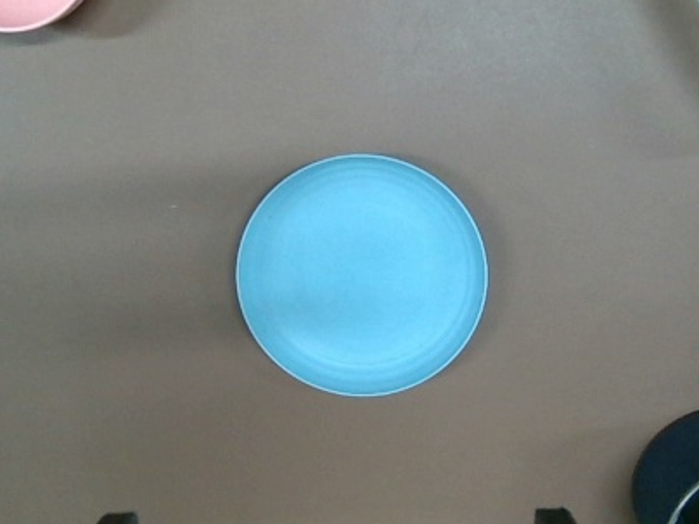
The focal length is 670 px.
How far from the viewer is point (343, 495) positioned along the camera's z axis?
0.604 metres

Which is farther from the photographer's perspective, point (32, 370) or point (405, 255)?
point (32, 370)

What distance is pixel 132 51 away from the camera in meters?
0.525

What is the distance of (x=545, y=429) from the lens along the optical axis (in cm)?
57.9

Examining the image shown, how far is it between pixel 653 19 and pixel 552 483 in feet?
1.305

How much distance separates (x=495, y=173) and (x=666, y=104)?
142mm

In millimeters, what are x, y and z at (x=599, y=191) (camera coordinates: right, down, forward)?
(201, -57, 528)

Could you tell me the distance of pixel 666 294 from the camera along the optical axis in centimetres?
54.5

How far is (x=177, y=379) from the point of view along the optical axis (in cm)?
58.7

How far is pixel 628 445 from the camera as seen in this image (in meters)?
0.578

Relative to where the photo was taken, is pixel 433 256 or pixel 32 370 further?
pixel 32 370

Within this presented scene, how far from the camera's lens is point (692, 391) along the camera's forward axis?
0.563 m

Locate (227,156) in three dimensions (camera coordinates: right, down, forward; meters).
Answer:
(-0.096, -0.084, 0.540)

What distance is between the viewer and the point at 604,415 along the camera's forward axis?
573 millimetres

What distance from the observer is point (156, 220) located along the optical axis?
1.823 feet

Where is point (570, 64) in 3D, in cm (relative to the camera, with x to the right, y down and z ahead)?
(16.9, -15.1, 50.7)

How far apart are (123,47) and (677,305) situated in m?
0.491

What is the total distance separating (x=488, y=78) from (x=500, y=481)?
1.149ft

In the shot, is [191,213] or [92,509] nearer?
[191,213]

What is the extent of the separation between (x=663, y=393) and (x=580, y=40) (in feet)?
1.003

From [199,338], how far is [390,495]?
22.2cm
